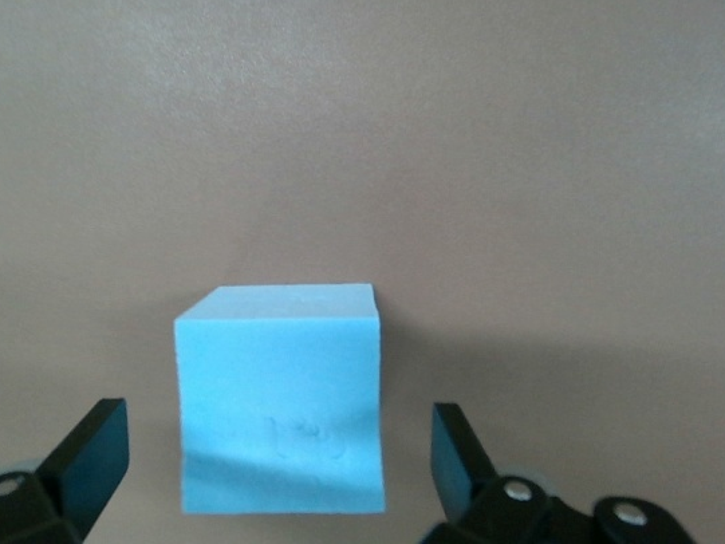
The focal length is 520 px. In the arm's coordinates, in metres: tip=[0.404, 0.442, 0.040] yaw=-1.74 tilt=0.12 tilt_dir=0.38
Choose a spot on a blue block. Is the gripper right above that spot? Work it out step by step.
Blue block: pixel (282, 416)
Going straight down, the gripper lands at: (284, 413)
Offset right in the image ≈ 0.001 m
Offset up in the image ≈ 0.005 m
Image right, in the arm's axes = (cos(yaw), sin(yaw)) = (cos(-1.74), sin(-1.74)) = (-0.168, -0.986)
Image up, in the arm's axes = (-sin(yaw), cos(yaw)) = (0.986, -0.168)
Move = offset right × image right + offset up × image up = 0.001 × (-0.168, -0.986) + 0.005 × (0.986, -0.168) = (0.005, -0.002) m
New position = tip + move = (0.404, 0.442) + (0.005, -0.002) = (0.409, 0.440) m
Distance to move = √(0.005² + (-0.002)²) = 0.005 m
Lined up (within 0.02 m)? 0.005 < 0.02, so yes
